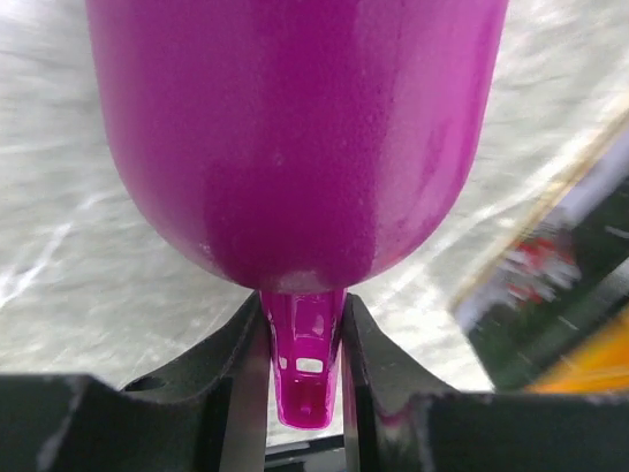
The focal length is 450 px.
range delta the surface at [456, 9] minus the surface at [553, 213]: -11.6 cm
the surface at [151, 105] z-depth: 7.3 cm
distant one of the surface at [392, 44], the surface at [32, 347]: The surface at [32, 347]
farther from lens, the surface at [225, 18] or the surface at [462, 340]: The surface at [462, 340]
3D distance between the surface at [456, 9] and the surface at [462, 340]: 23.3 cm
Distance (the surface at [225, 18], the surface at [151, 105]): 1.9 cm
